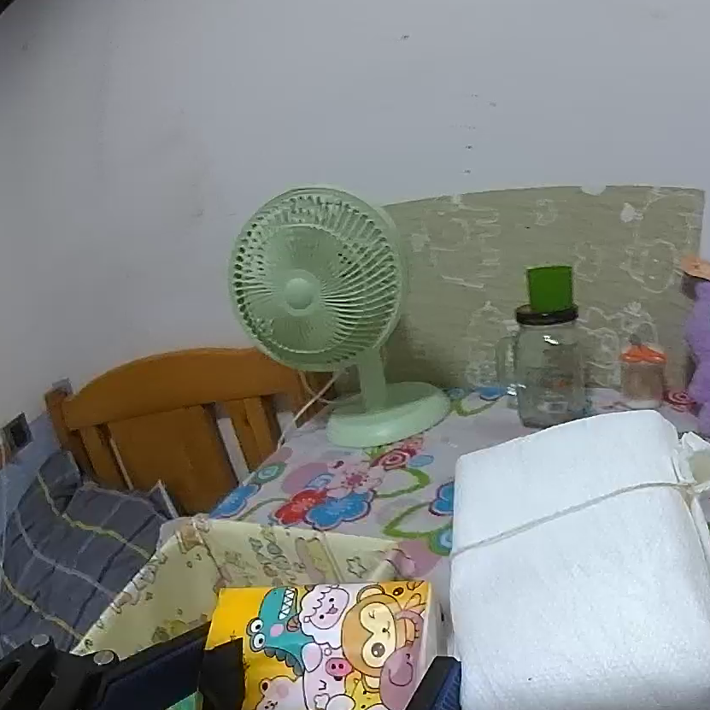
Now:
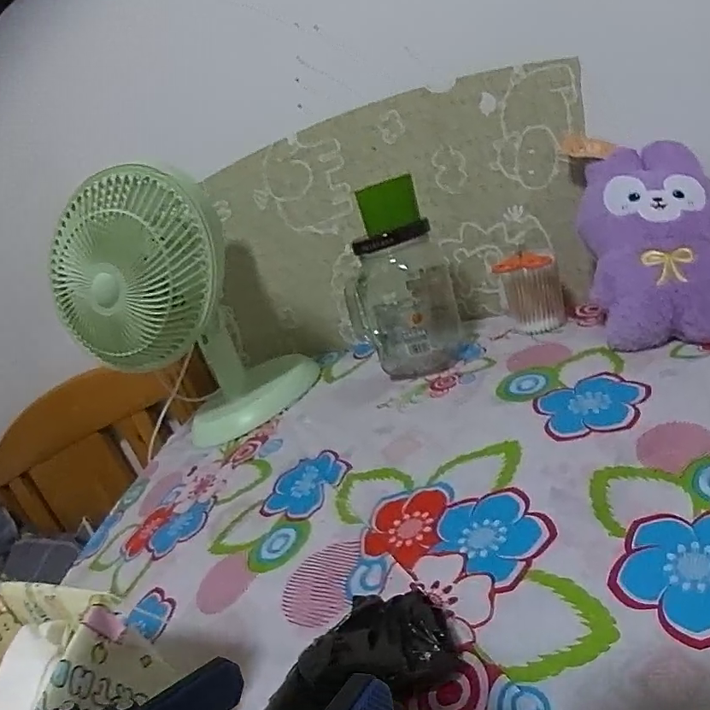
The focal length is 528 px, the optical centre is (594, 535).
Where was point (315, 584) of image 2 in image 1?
hidden
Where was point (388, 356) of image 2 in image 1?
[525, 407]
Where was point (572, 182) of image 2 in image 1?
[682, 293]
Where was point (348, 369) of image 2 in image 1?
[478, 407]
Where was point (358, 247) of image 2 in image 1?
[522, 316]
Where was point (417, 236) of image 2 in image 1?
[570, 320]
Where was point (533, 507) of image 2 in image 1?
hidden
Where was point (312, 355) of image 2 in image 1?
[440, 386]
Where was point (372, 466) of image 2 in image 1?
hidden
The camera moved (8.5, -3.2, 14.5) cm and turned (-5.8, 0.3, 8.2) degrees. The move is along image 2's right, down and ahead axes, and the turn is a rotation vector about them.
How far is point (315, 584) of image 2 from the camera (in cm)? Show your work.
Same point in image 1: hidden, so can't triangulate
Depth ≈ 27.2 cm
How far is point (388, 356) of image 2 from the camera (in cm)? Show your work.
Same point in image 1: (525, 407)
Lens distortion: too large to triangulate
Depth ≈ 44.1 cm
